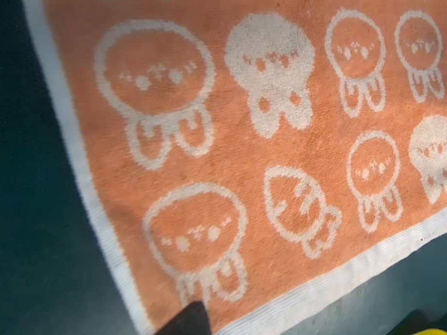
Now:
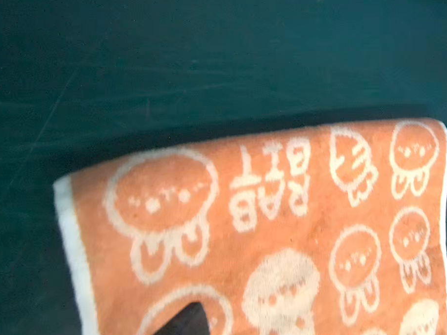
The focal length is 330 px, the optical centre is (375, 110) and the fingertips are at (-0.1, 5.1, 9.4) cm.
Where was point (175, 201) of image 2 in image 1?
out of view
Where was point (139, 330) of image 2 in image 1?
[101, 46]
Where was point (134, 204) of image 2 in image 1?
out of view
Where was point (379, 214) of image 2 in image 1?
[381, 7]
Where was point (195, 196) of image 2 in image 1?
out of view
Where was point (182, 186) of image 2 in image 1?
out of view
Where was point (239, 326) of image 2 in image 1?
[224, 82]
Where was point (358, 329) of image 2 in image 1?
[362, 125]
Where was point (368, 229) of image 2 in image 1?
[370, 20]
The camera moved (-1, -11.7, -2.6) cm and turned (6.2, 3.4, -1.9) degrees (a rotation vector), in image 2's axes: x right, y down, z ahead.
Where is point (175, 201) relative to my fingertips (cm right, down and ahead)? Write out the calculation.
Same point in image 1: out of view, so can't triangulate
Estimated depth ≈ 16.9 cm
Right of the camera ≈ -10.2 cm
Down from the camera ≈ 4.3 cm
From the fingertips = (right, down, depth) - fingertips = (-10.2, 4.3, 16.9) - (-0.1, 5.1, 9.4) = (-10.1, -0.8, 7.5) cm
Is that point where the fingertips would close? no
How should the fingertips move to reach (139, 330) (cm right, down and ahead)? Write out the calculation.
Same point in image 1: (101, 46)
Lens distortion: small
Corrected for the turn = (101, 46) rotated by (-6.2, -3.4, 1.9) degrees = (73, 70)
Parallax in y = 70 - 330 = -260 px
Pixels from centre = 70 - 110 = -40 px
Depth = (focal length × move down - pixels from centre × move ahead) / parallax = (330 × (-11.7) - (-40) × (-2.6)) / (-260) = (-3861 - 104) / (-260) = -3965 / (-260) = 15.2 cm
Right of the camera ≈ -10.9 cm
Down from the camera ≈ 9.5 cm
From the fingertips = (right, down, depth) - fingertips = (-10.9, 9.5, 15.2) - (-0.1, 5.1, 9.4) = (-10.8, 4.4, 5.8) cm
Is that point where the fingertips would close? no
